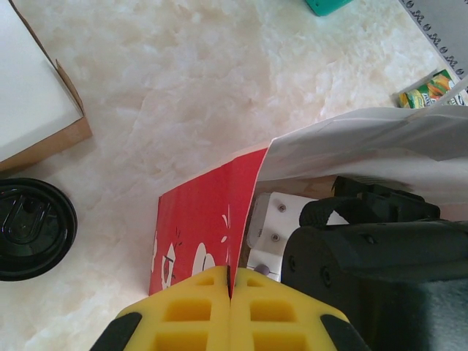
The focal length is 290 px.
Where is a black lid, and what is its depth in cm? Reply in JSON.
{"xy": [38, 216], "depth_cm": 26.3}
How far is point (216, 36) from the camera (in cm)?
38.0
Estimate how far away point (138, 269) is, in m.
0.307
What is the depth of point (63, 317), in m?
0.278
